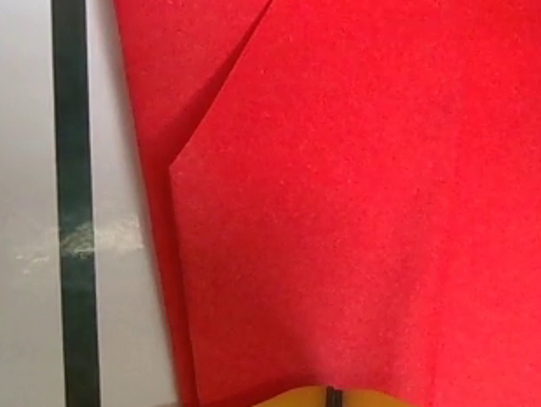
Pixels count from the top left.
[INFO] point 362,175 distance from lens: 10 cm.
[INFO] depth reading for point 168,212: 9 cm.
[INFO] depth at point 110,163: 8 cm.
